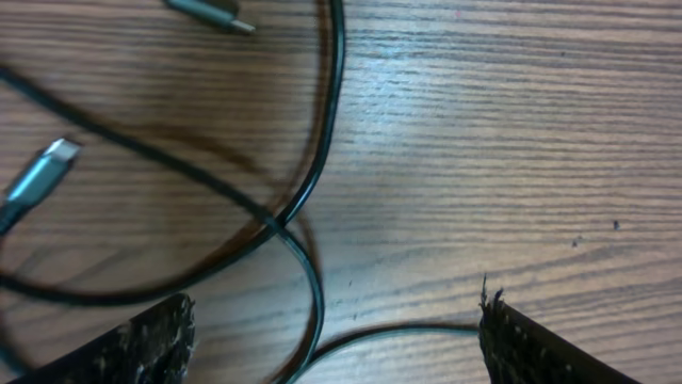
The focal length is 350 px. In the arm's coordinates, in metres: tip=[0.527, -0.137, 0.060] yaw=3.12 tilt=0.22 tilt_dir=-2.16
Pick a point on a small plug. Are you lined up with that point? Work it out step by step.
Small plug: at (216, 15)
Where the gripper would land: (323, 230)
Gap right in the image ≈ -0.039 m
Gap up in the image ≈ 0.085 m
Image right, in the arm's axes = (cos(yaw), sin(yaw)) = (cos(3.12), sin(3.12)) = (-1.000, 0.022)
Image up, in the arm's axes = (-sin(yaw), cos(yaw)) = (-0.022, -1.000)
Move = gap right · image right + gap up · image up = -0.039 · (-1.000, 0.022) + 0.085 · (-0.022, -1.000) = (0.037, -0.086) m
New position = tip + move = (0.527, -0.137) + (0.037, -0.086) = (0.564, -0.223) m
Length of the move = √(0.037² + (-0.086)²) = 0.094 m
Lined up (within 0.02 m)? 0.094 ≥ 0.02, so no
